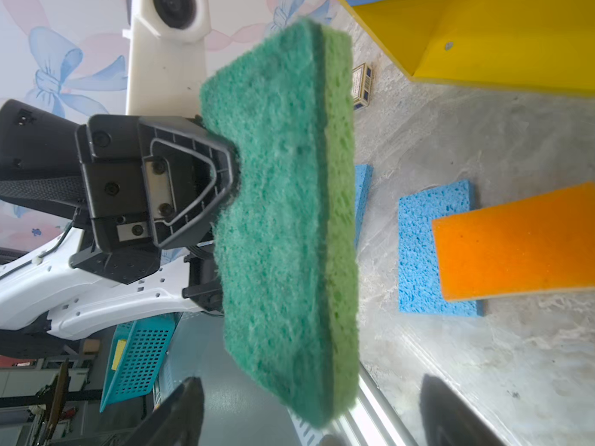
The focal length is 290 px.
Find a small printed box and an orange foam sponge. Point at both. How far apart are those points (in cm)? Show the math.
Small printed box: pixel (363, 73), depth ~ 42.7 cm
Orange foam sponge: pixel (540, 243), depth ~ 21.6 cm
Gap in the image plane ~ 24.5 cm
Depth gap = 42.7 - 21.6 = 21.1 cm
Straight-line distance = sqrt(gap in the image plane**2 + depth gap**2) = sqrt(24.5**2 + 21.1**2) = 32.3 cm
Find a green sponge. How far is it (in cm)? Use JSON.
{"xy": [277, 102], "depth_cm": 8.4}
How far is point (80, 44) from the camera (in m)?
0.451
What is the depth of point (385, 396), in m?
0.305
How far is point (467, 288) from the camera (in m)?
0.238
